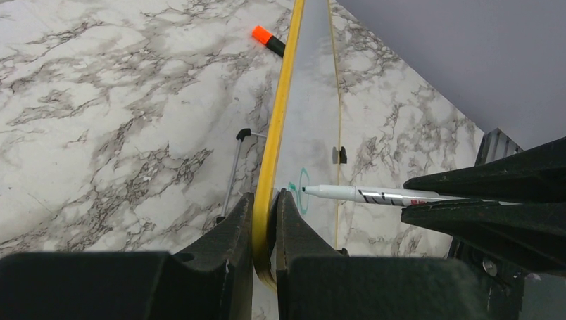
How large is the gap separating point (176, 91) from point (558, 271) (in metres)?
0.432

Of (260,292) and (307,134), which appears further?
(260,292)

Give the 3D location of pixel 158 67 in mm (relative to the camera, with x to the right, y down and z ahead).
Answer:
(-181, -135, 439)

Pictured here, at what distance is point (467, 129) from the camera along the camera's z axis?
2.332ft

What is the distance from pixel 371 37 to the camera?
734mm

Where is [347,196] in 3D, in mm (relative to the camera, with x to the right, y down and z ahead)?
(38, 22, 180)

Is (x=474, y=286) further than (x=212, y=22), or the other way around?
(x=212, y=22)

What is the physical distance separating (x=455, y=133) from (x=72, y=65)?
723 mm

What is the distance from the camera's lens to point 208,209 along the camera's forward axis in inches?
14.50

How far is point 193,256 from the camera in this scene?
7.5 centimetres

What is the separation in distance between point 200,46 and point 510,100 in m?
0.694

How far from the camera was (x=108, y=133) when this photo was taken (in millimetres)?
363

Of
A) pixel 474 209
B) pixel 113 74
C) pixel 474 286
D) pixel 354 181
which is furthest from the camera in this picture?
pixel 354 181

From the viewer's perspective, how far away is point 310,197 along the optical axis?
0.226 meters

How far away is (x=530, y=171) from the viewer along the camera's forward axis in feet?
0.467

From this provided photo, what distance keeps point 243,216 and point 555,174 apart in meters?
0.144

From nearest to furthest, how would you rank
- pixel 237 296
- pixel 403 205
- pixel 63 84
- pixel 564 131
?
pixel 237 296 → pixel 403 205 → pixel 63 84 → pixel 564 131

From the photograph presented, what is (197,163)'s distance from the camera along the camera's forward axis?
0.392m

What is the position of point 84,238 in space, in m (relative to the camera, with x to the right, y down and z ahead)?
(-0.200, 0.079, 0.302)

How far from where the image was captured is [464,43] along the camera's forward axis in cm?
68.3

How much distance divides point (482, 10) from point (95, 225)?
78.6cm

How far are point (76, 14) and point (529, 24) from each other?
0.806 m
